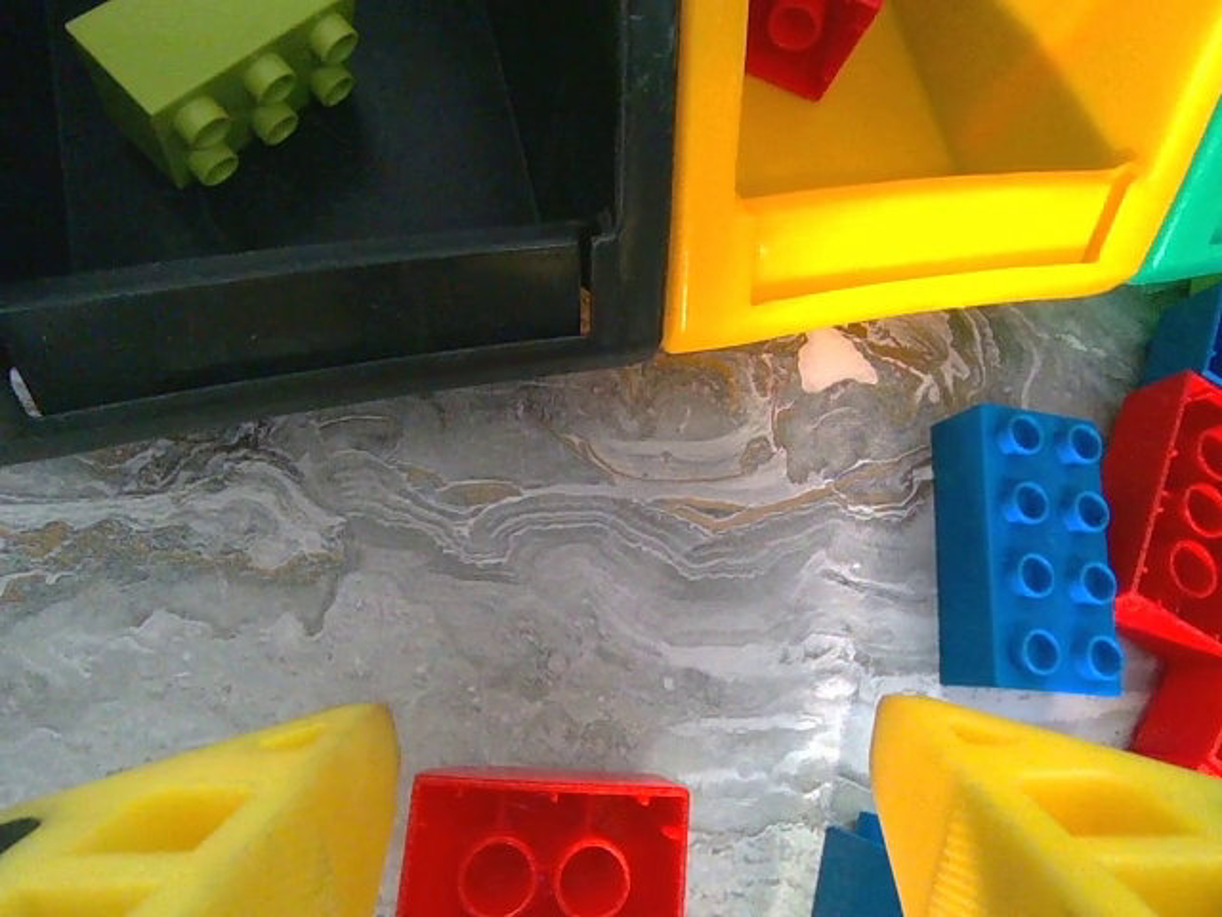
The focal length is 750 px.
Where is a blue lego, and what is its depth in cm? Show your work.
Pixel: (1020, 507)
Edges: (1021, 412), (1032, 688)
Size in the image = sqrt((1032 - 1021)^2 + (688 - 412)^2) = 276 px
Physical size ≈ 6.1 cm
Depth = focal length * physical size / size in the image = 750 * 6.1 / 276 = 16.6 cm
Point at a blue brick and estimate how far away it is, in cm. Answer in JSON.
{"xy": [1186, 342], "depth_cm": 19.7}
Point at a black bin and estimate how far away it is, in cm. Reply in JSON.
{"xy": [464, 237], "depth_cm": 12.6}
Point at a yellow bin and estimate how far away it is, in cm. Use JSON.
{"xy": [995, 153], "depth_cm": 19.7}
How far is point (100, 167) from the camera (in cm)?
15.7
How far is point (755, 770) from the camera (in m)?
0.159
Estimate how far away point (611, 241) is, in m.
0.128
